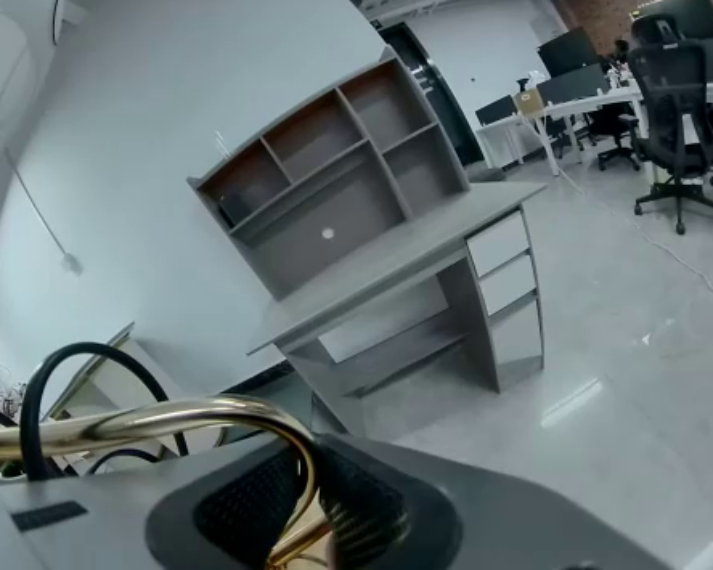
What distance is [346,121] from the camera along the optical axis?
840mm

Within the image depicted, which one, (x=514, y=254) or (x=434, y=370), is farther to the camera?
(x=434, y=370)

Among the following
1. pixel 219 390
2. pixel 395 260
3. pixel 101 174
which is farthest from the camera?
pixel 219 390

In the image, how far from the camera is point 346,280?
2.378 ft

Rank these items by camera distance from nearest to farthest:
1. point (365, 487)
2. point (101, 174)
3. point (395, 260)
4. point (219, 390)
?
point (365, 487)
point (395, 260)
point (101, 174)
point (219, 390)

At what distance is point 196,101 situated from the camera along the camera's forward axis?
0.74 m

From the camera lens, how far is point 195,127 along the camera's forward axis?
2.537ft

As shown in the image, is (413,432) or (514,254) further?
(413,432)

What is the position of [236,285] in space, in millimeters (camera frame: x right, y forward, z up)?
(-548, 1031, 10)

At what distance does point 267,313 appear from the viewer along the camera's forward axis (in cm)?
86.1

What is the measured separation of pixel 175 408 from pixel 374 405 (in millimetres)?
1170

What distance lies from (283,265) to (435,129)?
0.78 meters

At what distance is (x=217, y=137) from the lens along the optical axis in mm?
804

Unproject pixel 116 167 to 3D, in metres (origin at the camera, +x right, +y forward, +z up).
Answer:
(-1.071, 0.753, 0.606)

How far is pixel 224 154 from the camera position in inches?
32.98

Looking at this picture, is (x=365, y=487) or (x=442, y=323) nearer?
(x=365, y=487)

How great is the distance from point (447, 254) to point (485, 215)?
0.14 m

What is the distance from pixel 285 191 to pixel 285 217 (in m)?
0.17

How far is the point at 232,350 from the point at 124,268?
0.74 meters

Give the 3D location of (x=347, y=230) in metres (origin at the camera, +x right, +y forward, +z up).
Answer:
(-0.033, 0.994, 0.223)

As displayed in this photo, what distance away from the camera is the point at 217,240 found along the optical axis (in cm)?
94.9

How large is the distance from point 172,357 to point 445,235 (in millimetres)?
1476

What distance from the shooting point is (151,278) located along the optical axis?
956mm
